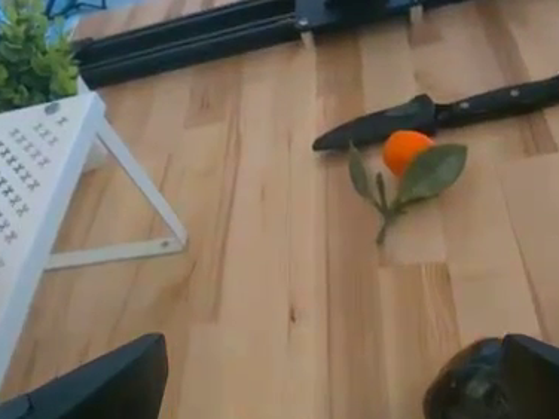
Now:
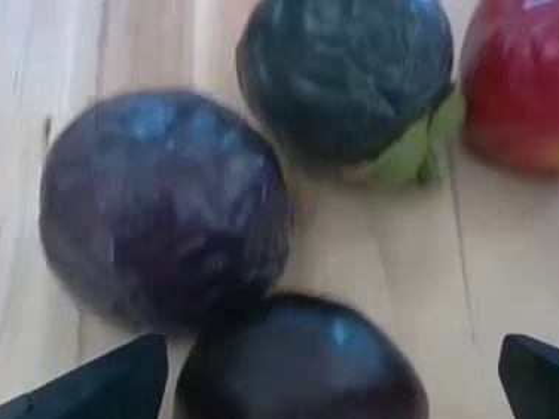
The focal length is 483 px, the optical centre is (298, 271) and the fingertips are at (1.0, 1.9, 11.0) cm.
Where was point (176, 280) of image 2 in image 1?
out of view
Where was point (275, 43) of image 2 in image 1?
[449, 413]
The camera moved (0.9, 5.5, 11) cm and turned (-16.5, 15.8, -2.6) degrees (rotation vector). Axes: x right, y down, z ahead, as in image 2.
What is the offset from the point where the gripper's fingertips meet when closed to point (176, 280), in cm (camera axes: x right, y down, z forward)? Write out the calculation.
Same point in image 1: out of view, so can't triangulate
Estimated depth ~ 10.4 cm
Right of the camera = (x - centre x) * depth / focal length = (176 - 298) * 10.4 / 483 = -2.6 cm
Down from the camera = (y - centre y) * depth / focal length = (280 - 271) * 10.4 / 483 = 0.2 cm
Offset = (right, down, depth) - fingertips = (-2.6, 0.2, 10.4) - (1.0, 1.9, 11.0) = (-3.6, -1.7, -0.6) cm
Between the fingers? no
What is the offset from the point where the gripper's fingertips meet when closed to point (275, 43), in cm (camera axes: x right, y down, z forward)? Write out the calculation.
Same point in image 1: (449, 413)
Lens distortion: small
With the camera's turn undone = (449, 413) rotated by (16.5, -15.8, 2.6) degrees = (304, 270)
Parallax in y = 270 - 43 = 227 px
Pixels from centre = 270 - 271 = -1 px
Depth = (focal length * move down - pixels from centre * move ahead) / parallax = (483 * 5.5 - (-1) * 11) / 227 = (2656.5 - (-11)) / 227 = 2667.5 / 227 = 11.8 cm
Right of the camera = (x - centre x) * depth / focal length = (275 - 298) * 11.8 / 483 = -0.6 cm
Down from the camera = (y - centre y) * depth / focal length = (43 - 271) * 11.8 / 483 = -5.6 cm
Offset = (right, down, depth) - fingertips = (-0.6, -5.6, 11.8) - (1.0, 1.9, 11.0) = (-1.6, -7.5, 0.8) cm
Between the fingers? no
